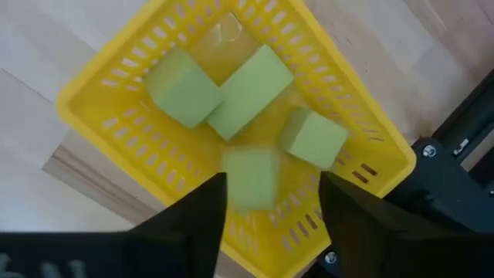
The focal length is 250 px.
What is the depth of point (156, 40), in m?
0.128
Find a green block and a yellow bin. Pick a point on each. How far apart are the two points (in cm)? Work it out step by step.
Green block: pixel (186, 93), depth ~ 14.2 cm
Yellow bin: pixel (167, 154), depth ~ 15.8 cm
Difference across the image ~ 3.9 cm
Depth difference = 15.8 - 14.2 = 1.6 cm
Straight-line distance = sqrt(difference across the image**2 + depth difference**2) = sqrt(3.9**2 + 1.6**2) = 4.2 cm
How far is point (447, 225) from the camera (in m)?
0.175
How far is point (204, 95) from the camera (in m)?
0.144
